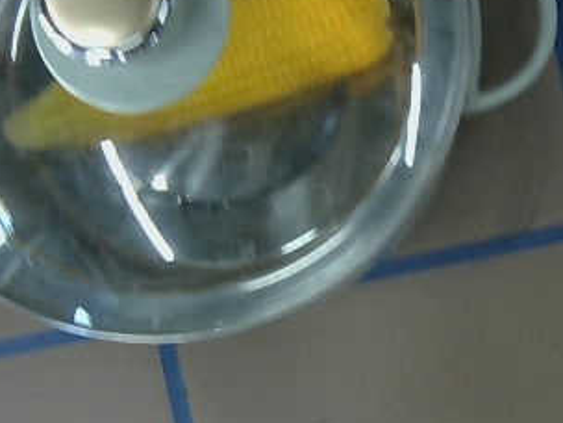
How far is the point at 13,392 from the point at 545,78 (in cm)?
33.0

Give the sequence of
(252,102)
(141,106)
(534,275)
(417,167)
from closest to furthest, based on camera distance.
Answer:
(141,106) → (417,167) → (252,102) → (534,275)

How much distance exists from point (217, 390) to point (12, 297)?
0.138 m

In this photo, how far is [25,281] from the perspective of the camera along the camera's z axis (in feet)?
1.212

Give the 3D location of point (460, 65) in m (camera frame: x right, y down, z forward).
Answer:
(0.071, -0.058, 0.338)

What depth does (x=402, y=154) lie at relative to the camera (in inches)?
14.09

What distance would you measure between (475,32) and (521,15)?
12.6cm

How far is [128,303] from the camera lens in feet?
1.240

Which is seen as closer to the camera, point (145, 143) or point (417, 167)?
point (417, 167)

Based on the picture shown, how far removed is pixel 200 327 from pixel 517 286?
0.172 m

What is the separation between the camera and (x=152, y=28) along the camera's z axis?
0.302 meters

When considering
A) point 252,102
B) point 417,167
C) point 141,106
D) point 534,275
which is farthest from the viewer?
point 534,275

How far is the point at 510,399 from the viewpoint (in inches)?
17.18

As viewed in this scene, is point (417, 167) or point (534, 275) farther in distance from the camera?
point (534, 275)

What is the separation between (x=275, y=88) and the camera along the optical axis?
37.8 centimetres

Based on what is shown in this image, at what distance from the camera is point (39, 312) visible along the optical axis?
36.4 cm

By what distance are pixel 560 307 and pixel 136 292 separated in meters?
0.215

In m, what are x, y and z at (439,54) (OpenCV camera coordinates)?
(0.064, -0.063, 0.345)

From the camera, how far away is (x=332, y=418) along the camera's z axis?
451mm

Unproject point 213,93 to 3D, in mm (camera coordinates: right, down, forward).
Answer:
(-28, -50, 379)

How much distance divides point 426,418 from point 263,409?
87 mm

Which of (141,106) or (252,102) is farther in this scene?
(252,102)

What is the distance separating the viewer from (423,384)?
0.444m
